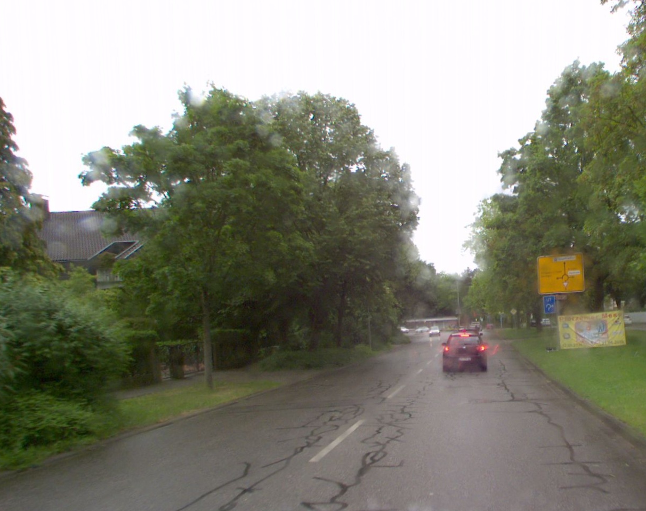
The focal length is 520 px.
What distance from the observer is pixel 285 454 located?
6.82 metres

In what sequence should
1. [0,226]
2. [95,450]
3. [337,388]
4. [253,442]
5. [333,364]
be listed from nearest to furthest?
[253,442]
[95,450]
[337,388]
[0,226]
[333,364]

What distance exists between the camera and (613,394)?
8864 millimetres

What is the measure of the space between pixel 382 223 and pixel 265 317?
38.9 ft

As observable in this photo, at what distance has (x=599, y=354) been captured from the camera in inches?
737

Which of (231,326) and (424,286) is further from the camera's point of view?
(424,286)

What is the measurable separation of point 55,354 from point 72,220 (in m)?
40.7

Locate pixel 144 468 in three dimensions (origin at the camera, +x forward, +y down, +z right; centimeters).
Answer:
(704, 267, -215)

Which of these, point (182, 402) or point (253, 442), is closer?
point (253, 442)

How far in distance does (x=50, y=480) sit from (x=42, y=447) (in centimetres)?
53

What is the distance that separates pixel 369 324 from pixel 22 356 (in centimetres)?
3049

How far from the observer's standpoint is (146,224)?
55.2 feet

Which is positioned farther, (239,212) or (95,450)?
(239,212)

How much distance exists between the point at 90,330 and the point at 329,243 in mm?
12127

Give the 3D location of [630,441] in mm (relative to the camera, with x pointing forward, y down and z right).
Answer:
(5986, 2446, 4115)

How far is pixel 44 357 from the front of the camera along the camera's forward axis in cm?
971

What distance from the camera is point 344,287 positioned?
3438 cm

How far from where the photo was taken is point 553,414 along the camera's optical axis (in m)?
8.54

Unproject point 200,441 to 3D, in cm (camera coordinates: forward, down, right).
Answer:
(864, 292, -184)

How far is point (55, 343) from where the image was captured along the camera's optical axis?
965 cm

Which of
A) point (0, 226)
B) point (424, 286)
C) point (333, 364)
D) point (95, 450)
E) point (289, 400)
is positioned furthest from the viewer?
point (424, 286)

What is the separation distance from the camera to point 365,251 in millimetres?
22122

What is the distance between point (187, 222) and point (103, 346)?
218 inches
